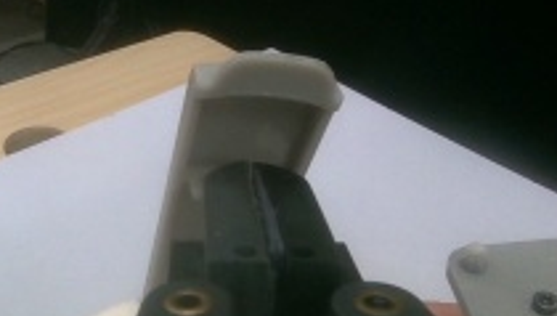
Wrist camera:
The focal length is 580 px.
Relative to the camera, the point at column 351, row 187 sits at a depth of 40 cm.
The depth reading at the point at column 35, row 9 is 196 cm.
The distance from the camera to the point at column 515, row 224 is 41 cm.
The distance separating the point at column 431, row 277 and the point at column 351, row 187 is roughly 8 cm.
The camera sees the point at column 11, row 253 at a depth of 28 cm.
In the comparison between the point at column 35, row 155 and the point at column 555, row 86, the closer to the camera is the point at column 35, row 155.
